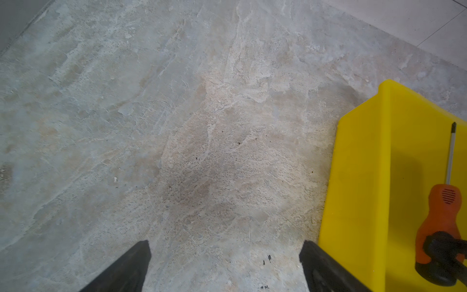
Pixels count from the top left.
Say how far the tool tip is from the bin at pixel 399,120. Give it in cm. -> around 28.5 centimeters
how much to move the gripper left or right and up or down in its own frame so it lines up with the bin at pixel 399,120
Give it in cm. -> 23.8 centimeters right / 2.3 centimeters up
